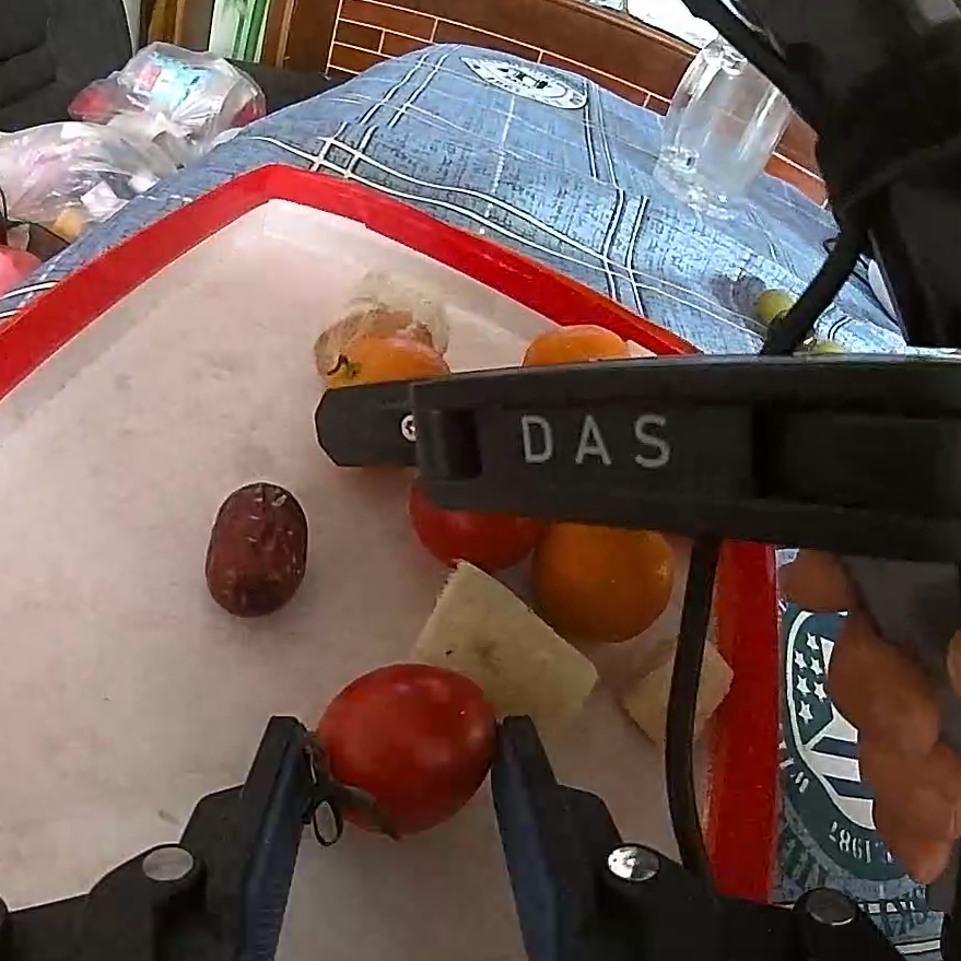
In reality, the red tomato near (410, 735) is 27 millimeters wide.
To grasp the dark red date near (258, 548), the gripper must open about 20 millimeters.
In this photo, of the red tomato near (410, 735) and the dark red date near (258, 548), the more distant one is the dark red date.
